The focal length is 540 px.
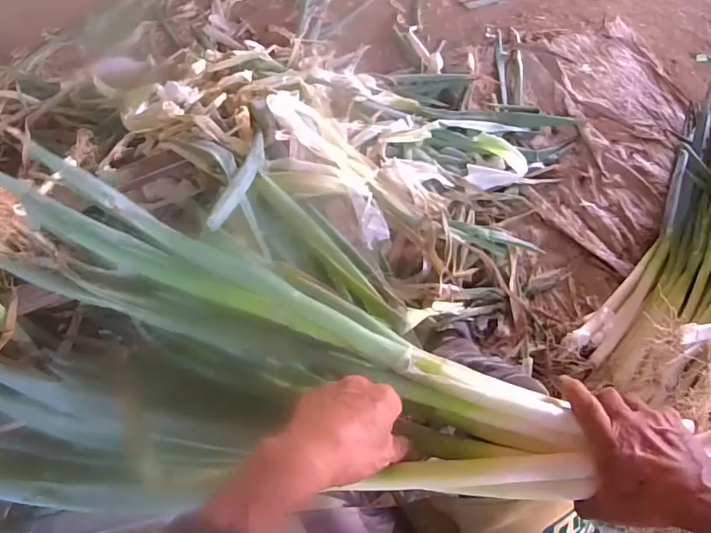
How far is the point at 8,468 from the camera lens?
43.5cm

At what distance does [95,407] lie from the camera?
0.442 metres

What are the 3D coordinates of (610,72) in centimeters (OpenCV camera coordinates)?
(67.5, -46.8, 119.7)

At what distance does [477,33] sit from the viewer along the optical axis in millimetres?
1270

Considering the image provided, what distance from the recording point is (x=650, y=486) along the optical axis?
0.345 metres

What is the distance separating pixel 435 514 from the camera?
0.516 m

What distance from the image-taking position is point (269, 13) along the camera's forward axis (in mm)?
1339

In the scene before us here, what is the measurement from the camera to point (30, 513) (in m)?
0.497

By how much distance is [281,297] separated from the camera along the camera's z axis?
1.398 ft

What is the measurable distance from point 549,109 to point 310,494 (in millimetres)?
1092

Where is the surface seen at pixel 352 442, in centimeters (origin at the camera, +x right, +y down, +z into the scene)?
(0.1, 11.9, 35.0)

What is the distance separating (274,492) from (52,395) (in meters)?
0.279

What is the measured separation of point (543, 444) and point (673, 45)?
1353mm

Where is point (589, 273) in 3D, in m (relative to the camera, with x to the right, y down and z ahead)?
(0.461, 0.022, 0.975)

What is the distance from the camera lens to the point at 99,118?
1056mm
